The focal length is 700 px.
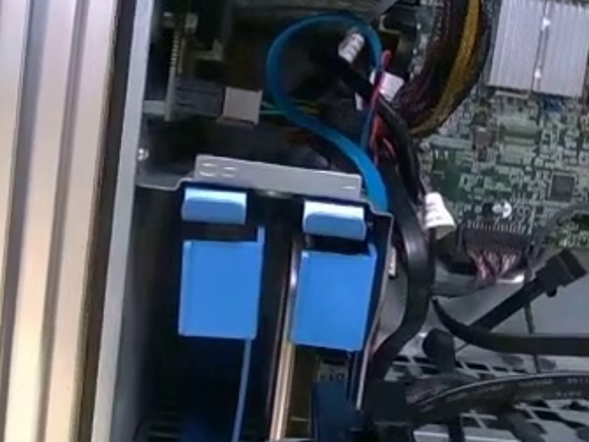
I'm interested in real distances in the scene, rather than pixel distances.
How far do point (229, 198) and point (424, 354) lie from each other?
162 mm

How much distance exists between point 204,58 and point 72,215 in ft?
0.486

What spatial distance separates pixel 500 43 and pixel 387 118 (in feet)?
0.325

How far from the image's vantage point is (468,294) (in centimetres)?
33.4

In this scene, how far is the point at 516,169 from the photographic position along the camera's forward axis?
323mm

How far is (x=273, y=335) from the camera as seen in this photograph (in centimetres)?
21.2

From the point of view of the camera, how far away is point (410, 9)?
298 mm

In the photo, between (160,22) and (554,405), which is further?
(554,405)

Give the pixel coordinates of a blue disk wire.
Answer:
(275,80)

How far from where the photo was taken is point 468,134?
320mm

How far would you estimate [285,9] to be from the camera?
0.749 ft

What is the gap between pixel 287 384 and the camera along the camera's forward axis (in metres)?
0.199

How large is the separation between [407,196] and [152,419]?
0.141m

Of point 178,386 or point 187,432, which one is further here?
point 178,386

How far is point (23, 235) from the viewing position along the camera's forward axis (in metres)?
0.336

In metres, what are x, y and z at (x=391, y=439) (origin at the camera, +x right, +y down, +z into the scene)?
(0.018, 0.040, 0.130)

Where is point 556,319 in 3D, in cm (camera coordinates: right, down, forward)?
(13.2, 4.9, 35.0)

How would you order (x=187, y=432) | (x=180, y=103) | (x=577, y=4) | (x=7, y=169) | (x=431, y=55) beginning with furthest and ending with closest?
(x=7, y=169)
(x=577, y=4)
(x=187, y=432)
(x=431, y=55)
(x=180, y=103)
